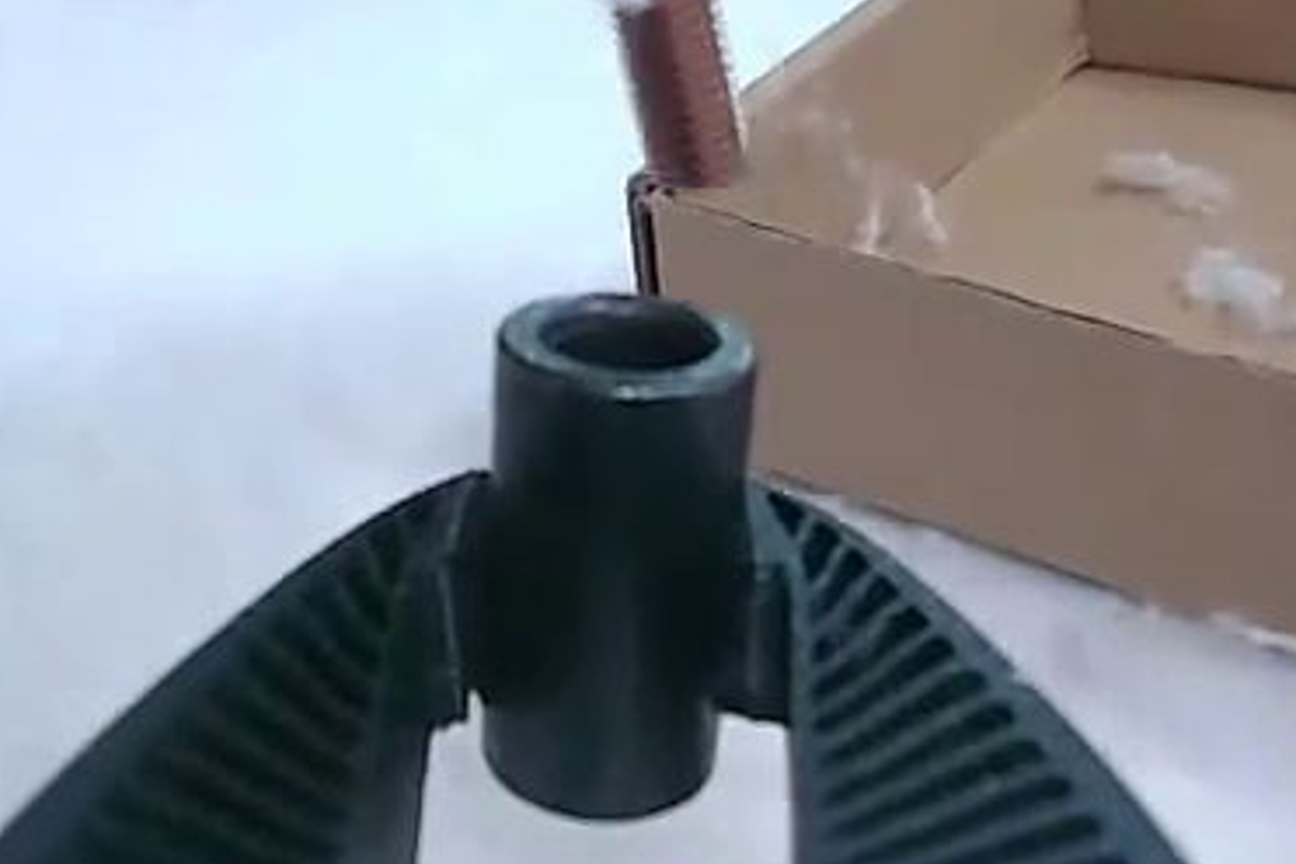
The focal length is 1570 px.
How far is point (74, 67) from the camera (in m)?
0.420
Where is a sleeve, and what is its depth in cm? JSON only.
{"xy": [618, 416], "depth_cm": 11.8}
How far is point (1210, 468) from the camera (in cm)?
17.6
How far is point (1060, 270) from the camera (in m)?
0.270
